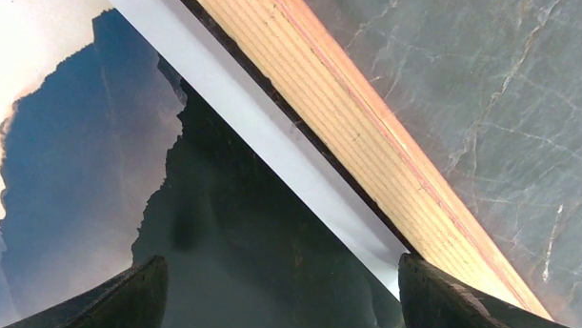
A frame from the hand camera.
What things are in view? Wooden strip, white strip, dark glossy panel, black gripper tips
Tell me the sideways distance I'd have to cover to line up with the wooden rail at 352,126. Roughly 2.2 centimeters right for the wooden rail at 352,126.
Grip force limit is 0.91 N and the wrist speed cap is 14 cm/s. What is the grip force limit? 0.91 N
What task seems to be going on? Handling or placing a white strip
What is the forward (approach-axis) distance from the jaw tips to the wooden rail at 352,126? Still 1.7 centimeters.
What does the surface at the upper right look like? Grey, marble-like with pale veins
